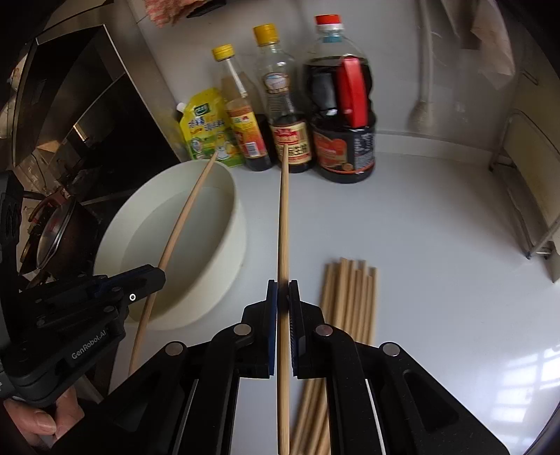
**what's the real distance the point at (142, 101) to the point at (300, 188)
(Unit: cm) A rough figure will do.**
They're about 34 centimetres apart.

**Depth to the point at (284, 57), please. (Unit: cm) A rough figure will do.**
About 22 centimetres.

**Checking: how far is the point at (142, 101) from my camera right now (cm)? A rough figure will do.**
Its depth is about 28 centimetres.

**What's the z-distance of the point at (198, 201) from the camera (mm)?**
Its depth is about 359 millimetres.

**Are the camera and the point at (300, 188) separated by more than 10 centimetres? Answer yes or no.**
Yes.

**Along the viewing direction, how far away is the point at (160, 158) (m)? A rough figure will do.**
The camera is 0.40 metres from the point at (160, 158).

